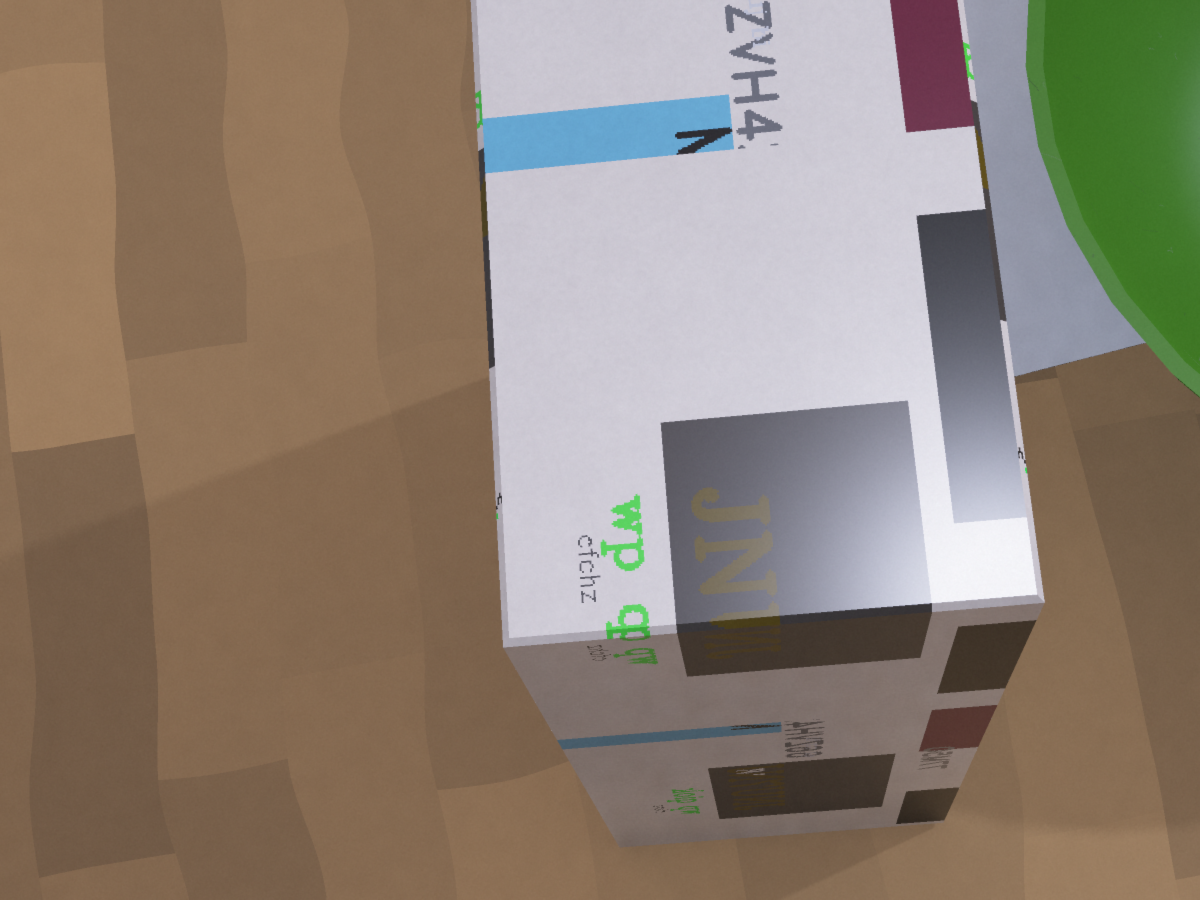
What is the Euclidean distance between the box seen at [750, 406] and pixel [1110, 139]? 18.3 cm
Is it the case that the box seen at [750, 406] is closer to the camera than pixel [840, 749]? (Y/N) Y
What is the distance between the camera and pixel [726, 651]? 23.8 cm
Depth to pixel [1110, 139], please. 39.1 cm
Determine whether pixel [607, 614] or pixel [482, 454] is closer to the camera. Pixel [607, 614]
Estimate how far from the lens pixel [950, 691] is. 26.8 cm
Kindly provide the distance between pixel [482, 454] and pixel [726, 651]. 17.7 cm
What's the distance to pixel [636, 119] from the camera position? 24.7 cm
